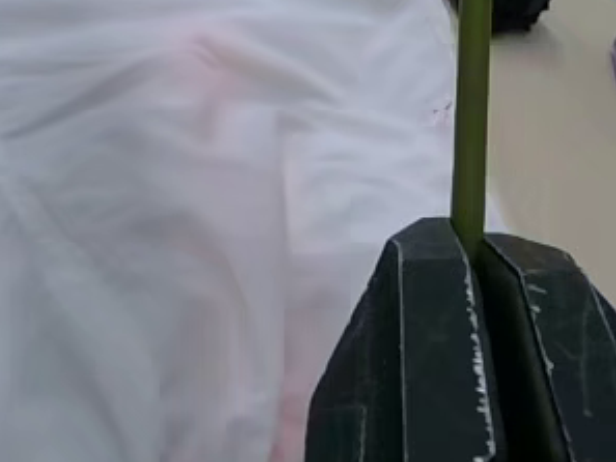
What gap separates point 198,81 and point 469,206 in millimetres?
254

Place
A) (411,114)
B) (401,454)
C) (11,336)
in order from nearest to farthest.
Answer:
(401,454) < (11,336) < (411,114)

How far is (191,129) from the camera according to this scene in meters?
0.306

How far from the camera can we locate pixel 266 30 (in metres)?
0.380

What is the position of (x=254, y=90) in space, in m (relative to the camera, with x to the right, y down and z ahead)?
(-0.022, -0.059, 0.348)

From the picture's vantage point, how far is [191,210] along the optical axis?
0.264m

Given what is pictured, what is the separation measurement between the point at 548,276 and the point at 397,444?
2.3cm

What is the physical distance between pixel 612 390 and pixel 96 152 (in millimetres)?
241

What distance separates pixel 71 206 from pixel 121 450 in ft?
0.271

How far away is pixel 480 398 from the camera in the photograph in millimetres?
62

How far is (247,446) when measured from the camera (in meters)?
0.220

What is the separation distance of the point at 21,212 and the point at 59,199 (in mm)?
11

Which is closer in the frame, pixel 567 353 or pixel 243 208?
pixel 567 353

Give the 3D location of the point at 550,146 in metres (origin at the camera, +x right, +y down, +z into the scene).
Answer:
(0.131, -0.046, 0.430)

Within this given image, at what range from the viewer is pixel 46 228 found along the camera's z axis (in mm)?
254

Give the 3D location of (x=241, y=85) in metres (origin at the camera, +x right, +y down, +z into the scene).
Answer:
(-0.027, -0.061, 0.345)

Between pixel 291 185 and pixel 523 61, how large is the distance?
244mm

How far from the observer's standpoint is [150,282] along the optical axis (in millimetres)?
245

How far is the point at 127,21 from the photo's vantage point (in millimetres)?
351

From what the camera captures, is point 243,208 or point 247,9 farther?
point 247,9

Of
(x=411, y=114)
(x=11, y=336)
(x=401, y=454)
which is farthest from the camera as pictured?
(x=411, y=114)

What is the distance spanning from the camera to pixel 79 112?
295 mm
